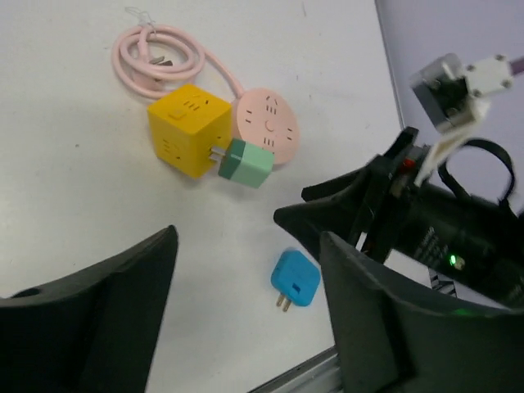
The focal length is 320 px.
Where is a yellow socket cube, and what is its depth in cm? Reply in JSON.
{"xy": [187, 130], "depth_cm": 27.8}
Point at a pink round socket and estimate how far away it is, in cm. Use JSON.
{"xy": [268, 124], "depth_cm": 40.1}
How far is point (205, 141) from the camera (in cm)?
29.8
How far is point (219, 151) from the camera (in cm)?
31.1
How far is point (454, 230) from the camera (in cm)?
20.6
